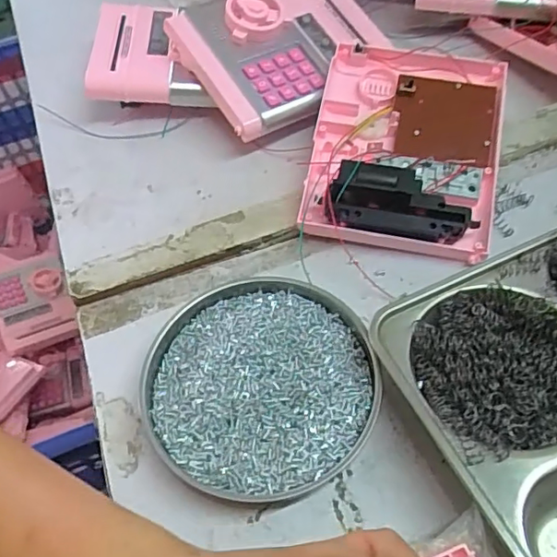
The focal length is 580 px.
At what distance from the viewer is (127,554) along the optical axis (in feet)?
0.734

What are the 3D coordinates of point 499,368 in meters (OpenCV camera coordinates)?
(0.120, 0.049, 0.312)

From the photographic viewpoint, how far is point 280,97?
0.454 m

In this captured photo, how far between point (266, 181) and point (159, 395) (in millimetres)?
190

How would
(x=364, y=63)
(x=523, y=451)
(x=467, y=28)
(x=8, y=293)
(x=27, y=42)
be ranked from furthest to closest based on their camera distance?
(x=8, y=293) → (x=27, y=42) → (x=467, y=28) → (x=364, y=63) → (x=523, y=451)

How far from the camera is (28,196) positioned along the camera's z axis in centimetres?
125.7

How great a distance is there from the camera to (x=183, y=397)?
33.5 centimetres

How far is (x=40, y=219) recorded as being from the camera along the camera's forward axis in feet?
4.278

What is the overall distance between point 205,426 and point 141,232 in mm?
165

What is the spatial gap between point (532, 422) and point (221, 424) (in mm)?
164

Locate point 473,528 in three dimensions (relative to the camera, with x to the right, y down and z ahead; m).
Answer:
(0.092, 0.118, 0.271)

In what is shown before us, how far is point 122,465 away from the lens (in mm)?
334

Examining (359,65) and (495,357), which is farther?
(359,65)

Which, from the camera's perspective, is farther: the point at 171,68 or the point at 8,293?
the point at 8,293

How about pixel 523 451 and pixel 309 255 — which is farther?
pixel 309 255

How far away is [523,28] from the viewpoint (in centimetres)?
49.3

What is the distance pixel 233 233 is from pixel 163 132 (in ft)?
0.437

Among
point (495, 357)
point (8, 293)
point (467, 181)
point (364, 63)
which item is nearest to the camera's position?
point (495, 357)

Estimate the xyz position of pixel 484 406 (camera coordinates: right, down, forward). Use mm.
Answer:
(107, 67, 300)

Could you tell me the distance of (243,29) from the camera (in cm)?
46.2

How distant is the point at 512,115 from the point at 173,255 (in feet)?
0.954

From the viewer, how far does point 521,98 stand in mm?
470

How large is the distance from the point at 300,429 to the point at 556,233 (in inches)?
7.84
